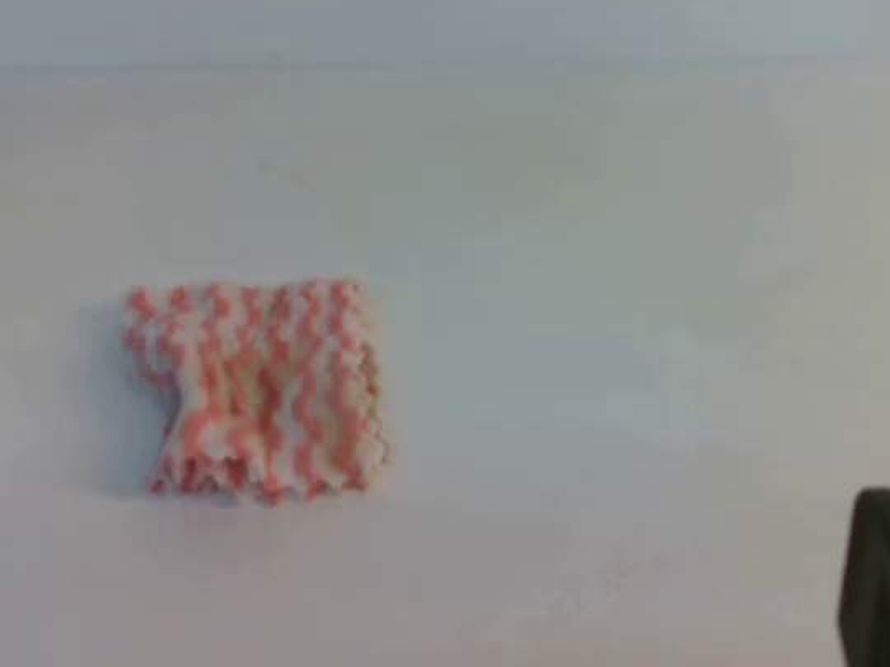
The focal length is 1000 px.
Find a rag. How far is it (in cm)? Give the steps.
Pixel: (256, 387)
Edges: (174, 400), (379, 377)
Span in the image = √((379 − 174)² + (400 − 377)²) = 206 px
Physical span ≈ 7.5 cm
Depth = focal length × physical span ÷ span in the image = 1000 × 7.5 ÷ 206 = 36.4 cm
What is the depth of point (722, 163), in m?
0.540
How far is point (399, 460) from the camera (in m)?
0.370
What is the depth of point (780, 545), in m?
0.351
